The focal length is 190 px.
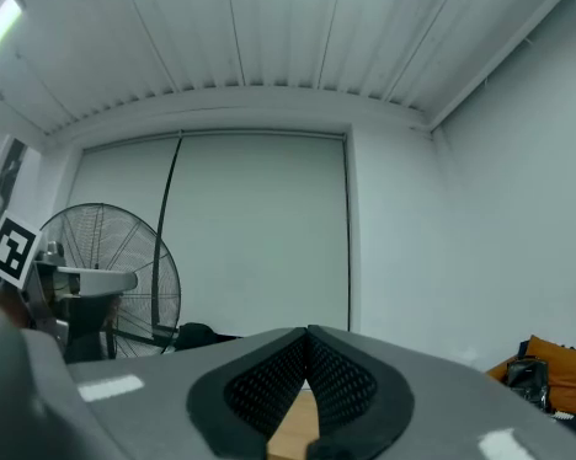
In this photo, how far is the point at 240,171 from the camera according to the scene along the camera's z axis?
5.462 ft

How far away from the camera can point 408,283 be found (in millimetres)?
1265

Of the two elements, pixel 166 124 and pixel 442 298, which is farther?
pixel 166 124

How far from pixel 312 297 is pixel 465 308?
1.389m

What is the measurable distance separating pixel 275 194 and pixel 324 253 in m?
0.668

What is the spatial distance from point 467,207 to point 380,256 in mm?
954

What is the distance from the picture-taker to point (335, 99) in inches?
59.98

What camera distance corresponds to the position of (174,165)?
5.514ft

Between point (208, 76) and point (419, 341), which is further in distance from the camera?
point (208, 76)

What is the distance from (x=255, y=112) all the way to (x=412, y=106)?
160.6 centimetres

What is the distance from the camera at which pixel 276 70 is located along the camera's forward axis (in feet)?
4.492

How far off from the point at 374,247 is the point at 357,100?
142.3 cm

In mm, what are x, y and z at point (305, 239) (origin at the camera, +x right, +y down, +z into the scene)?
(149, 77, 1547)

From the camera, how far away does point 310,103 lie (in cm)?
151.2

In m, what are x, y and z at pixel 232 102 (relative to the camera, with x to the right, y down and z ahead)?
(-0.534, -1.179, 1.520)

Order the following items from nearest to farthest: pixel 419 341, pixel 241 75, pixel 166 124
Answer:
pixel 419 341 → pixel 241 75 → pixel 166 124

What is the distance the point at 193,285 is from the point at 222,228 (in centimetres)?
54.6

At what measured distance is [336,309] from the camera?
1.433m

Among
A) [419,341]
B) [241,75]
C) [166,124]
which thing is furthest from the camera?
[166,124]

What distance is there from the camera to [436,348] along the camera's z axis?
113.2cm

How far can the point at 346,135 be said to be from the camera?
169.4 cm

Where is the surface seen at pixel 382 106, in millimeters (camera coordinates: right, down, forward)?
(910, -1245, 1519)

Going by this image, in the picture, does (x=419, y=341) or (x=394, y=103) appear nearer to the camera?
(x=419, y=341)
